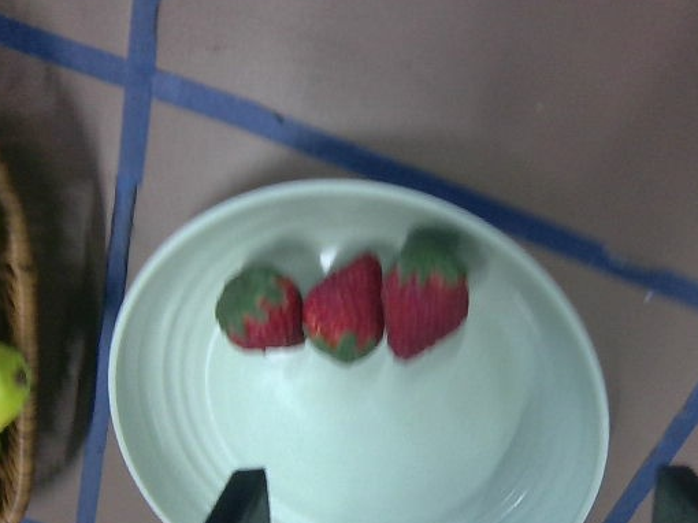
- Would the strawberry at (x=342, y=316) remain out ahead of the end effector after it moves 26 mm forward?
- Yes
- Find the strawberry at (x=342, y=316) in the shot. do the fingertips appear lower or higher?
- Lower
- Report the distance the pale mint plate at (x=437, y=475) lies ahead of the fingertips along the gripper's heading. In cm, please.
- 10.8 cm
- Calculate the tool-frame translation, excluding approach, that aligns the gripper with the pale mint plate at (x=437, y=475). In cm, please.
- 0.4 cm left / 5.0 cm down
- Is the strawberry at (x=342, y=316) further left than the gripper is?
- Yes
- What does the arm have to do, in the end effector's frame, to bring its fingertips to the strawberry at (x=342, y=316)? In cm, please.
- 3.7 cm left / 2.8 cm up / 6.3 cm forward
